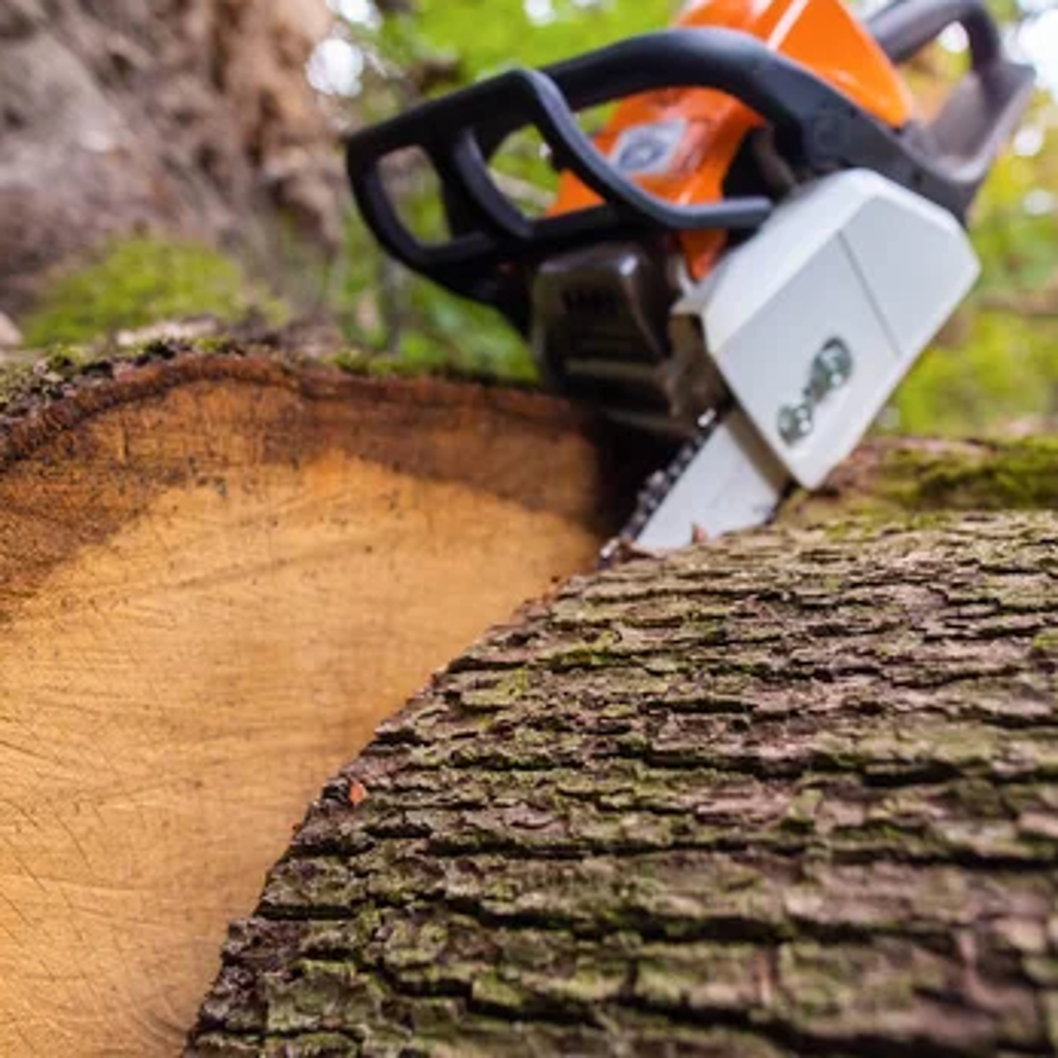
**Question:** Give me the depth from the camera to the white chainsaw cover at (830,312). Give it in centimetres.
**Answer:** Roughly 52.7 cm

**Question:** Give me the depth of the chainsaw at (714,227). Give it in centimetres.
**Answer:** Roughly 48.9 cm

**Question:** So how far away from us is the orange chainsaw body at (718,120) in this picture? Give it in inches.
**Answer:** Roughly 20.4 in

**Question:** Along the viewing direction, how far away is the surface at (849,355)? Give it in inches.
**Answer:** Roughly 21.3 in

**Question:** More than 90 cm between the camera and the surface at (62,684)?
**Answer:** No

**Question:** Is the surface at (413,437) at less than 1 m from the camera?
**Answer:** Yes

